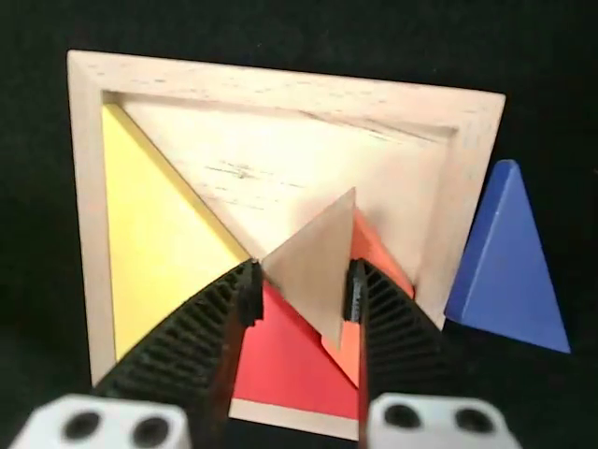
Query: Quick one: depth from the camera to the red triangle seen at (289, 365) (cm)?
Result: Depth: 15 centimeters.
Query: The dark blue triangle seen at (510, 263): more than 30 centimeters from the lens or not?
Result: No.
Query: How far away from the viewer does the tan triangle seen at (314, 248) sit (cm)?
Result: The depth is 11 centimeters.
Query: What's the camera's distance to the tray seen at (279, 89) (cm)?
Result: Approximately 12 centimeters.
